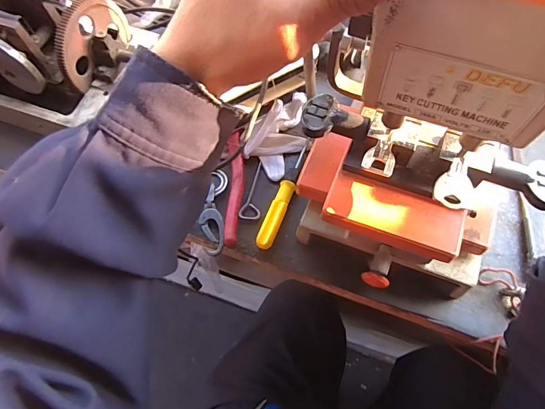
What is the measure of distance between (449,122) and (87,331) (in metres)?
0.24

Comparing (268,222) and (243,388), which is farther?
(243,388)

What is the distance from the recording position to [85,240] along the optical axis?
0.660ft

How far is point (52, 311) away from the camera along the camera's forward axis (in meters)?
0.21

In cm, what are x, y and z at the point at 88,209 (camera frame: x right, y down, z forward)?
(-9.4, 0.3, 20.0)

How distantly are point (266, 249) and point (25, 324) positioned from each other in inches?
7.79

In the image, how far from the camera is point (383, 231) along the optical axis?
0.29 meters

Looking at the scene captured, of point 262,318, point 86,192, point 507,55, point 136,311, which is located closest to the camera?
point 507,55

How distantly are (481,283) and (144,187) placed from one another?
307mm

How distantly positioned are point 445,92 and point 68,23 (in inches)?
12.62

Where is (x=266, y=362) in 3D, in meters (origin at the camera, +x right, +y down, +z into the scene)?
(-0.008, 0.226, 0.548)

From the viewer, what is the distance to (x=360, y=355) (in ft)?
3.23

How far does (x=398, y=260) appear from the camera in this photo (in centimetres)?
31.8

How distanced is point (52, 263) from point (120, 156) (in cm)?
7.3

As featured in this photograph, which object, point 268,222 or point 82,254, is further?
point 268,222

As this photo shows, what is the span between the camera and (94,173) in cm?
20.1

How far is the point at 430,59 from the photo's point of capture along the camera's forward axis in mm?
191

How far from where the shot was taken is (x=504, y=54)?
0.17 metres

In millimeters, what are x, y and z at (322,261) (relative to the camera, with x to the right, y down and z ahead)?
(47, 53, 358)

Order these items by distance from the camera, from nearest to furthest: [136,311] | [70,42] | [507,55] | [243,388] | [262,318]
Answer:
1. [507,55]
2. [136,311]
3. [70,42]
4. [243,388]
5. [262,318]

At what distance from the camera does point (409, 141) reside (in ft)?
0.92

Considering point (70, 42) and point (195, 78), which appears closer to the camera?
point (195, 78)

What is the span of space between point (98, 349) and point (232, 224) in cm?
16.2
